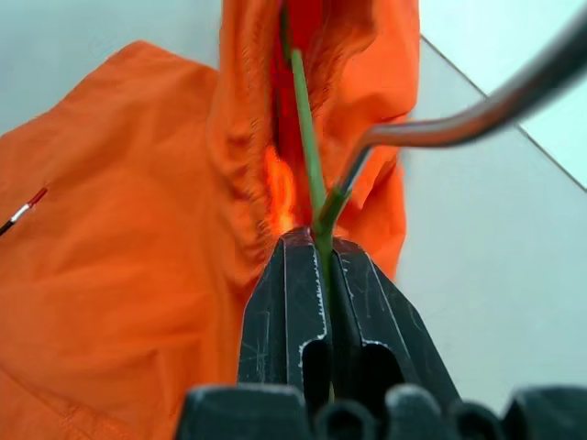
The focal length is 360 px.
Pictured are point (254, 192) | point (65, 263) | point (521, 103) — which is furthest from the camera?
point (65, 263)

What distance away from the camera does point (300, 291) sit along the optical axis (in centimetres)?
6.5

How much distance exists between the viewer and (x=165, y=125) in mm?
240

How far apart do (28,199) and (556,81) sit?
255 mm

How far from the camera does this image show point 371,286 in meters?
0.07

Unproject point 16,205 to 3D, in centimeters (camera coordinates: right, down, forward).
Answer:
(-16.3, -0.8, 21.4)

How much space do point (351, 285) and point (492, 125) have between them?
1.47 inches

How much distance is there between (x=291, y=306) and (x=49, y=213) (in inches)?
8.19

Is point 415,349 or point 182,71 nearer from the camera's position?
point 415,349

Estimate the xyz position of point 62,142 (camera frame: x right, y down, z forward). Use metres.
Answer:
(-0.144, -0.049, 0.229)

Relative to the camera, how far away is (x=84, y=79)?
25.2 cm

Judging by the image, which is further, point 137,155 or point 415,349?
point 137,155

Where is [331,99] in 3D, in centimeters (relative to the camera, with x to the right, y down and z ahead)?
(1.5, -4.3, 12.9)

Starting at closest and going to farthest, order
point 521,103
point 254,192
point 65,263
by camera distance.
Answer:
point 521,103 → point 254,192 → point 65,263

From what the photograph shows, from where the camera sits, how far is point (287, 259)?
7.2 cm

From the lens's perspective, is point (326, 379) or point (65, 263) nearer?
point (326, 379)

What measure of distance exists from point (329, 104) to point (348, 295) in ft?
0.27

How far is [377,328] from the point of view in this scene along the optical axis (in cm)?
6.0

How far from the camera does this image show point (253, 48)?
13.1 cm

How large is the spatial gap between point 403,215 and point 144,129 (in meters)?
0.17

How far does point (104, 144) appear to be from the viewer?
0.749 ft

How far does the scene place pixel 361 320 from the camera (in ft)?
0.20

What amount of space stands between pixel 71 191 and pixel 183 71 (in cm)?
11.1
